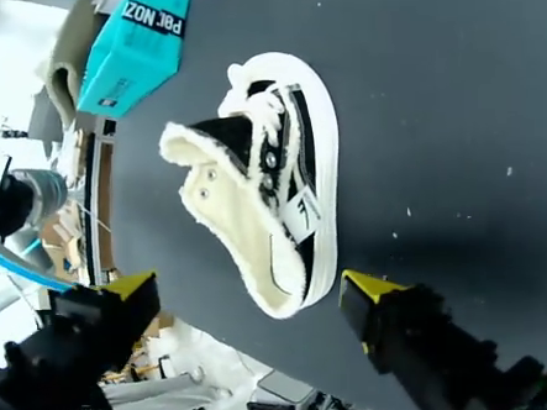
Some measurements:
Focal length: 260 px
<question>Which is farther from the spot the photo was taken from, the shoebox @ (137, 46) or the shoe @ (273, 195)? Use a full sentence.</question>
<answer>Between the shoebox @ (137, 46) and the shoe @ (273, 195), the one lying at greater depth is the shoebox.</answer>
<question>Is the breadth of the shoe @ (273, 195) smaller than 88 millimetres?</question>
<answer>No</answer>
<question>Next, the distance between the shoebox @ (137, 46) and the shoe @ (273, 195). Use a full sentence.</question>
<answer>The distance of the shoebox @ (137, 46) from the shoe @ (273, 195) is about 410 millimetres.</answer>
